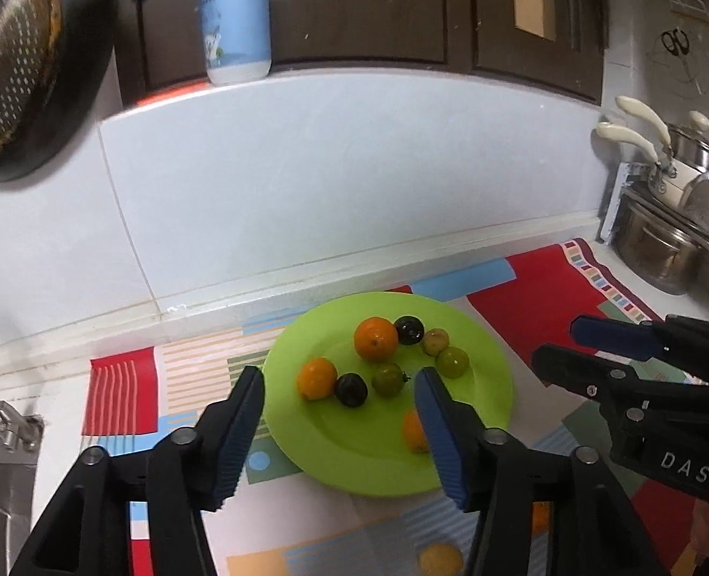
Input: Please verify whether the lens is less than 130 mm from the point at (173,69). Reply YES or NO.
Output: NO.
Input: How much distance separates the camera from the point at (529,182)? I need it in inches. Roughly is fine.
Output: ~15 in.
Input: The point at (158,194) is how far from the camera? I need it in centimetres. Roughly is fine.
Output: ~24 cm.
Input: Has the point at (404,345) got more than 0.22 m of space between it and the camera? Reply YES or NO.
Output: YES.
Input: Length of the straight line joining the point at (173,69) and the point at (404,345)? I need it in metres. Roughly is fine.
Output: ~0.36 m.
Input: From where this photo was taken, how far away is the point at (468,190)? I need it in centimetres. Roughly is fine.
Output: ~36 cm.
